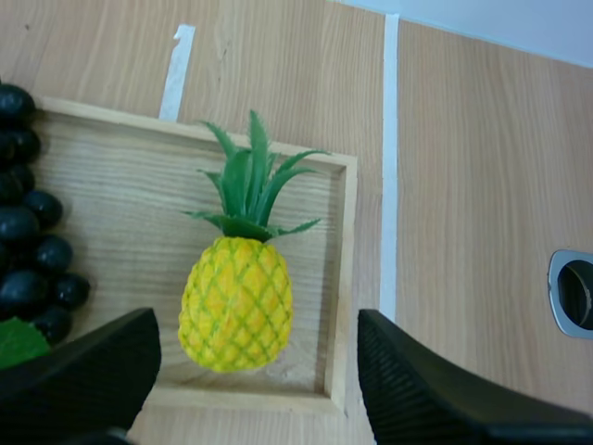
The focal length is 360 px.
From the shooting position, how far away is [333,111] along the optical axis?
27.6cm

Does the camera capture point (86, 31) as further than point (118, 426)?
Yes

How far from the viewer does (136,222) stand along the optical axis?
21.8 centimetres

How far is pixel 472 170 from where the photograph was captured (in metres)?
0.291

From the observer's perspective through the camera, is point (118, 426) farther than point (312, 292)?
No

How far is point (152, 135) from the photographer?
8.86 inches

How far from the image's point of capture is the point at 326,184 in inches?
9.87

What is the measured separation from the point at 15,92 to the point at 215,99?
116 mm

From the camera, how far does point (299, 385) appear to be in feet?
0.714

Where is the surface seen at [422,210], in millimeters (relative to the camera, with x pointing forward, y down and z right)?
(273, -12, 94)

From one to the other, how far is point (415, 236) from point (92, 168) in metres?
0.224

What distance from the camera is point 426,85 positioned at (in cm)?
30.1

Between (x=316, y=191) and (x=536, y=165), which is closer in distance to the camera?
(x=316, y=191)

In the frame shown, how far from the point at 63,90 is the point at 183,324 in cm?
18.3

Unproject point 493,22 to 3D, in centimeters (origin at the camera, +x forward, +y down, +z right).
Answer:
(31.0, -17.7, 17.0)

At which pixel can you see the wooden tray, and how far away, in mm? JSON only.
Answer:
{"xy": [342, 279], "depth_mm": 223}

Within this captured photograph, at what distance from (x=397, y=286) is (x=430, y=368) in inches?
7.31

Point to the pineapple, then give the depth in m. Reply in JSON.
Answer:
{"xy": [236, 311], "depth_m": 0.163}

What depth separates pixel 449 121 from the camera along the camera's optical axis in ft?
0.976
